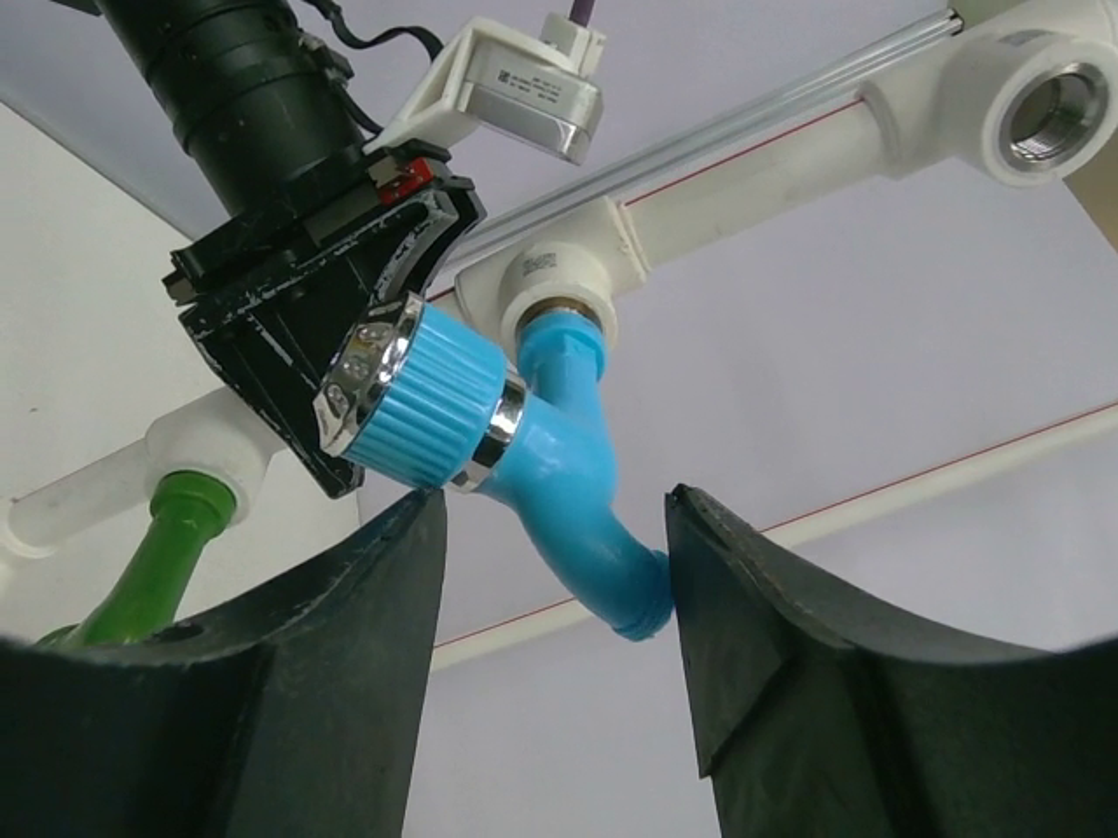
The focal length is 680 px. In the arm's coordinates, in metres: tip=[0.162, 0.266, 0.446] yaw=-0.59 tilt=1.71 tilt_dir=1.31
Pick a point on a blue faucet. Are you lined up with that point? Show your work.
Blue faucet: at (568, 480)
Where the gripper would land if it went straight down: (554, 508)
Gap right in the image ≈ -0.005 m (as if seen from straight overhead; perspective puts the point's pixel right of the landing spot)
Gap up in the image ≈ 0.000 m
Image right, in the arm's axes = (cos(yaw), sin(yaw)) = (cos(-0.59), sin(-0.59)) = (0.831, -0.556)
Image up, in the arm's axes = (-sin(yaw), cos(yaw)) = (0.556, 0.831)
Move = gap right × image right + gap up × image up = -0.005 × (0.831, -0.556) + 0.000 × (0.556, 0.831) = (-0.004, 0.003) m
Goal = tip + move = (0.162, 0.266) + (-0.004, 0.003) = (0.158, 0.269) m
Distance to move = √((-0.004)² + 0.003²) = 0.005 m
Lined up (within 0.02 m)? 0.005 < 0.02, so yes
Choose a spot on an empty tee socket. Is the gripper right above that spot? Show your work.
Empty tee socket: at (1045, 109)
Where the gripper would land if it went straight down: (554, 508)
Gap right in the image ≈ -0.011 m (as if seen from straight overhead; perspective puts the point's pixel right of the landing spot)
Gap up in the image ≈ 0.088 m
Image right, in the arm's axes = (cos(yaw), sin(yaw)) = (cos(-0.59), sin(-0.59)) = (0.831, -0.556)
Image up, in the arm's axes = (-sin(yaw), cos(yaw)) = (0.556, 0.831)
Move = gap right × image right + gap up × image up = -0.011 × (0.831, -0.556) + 0.088 × (0.556, 0.831) = (0.040, 0.079) m
Goal = tip + move = (0.162, 0.266) + (0.040, 0.079) = (0.202, 0.345) m
Distance to move = √(0.040² + 0.079²) = 0.089 m
Lined up (within 0.02 m)? 0.089 ≥ 0.02, so no
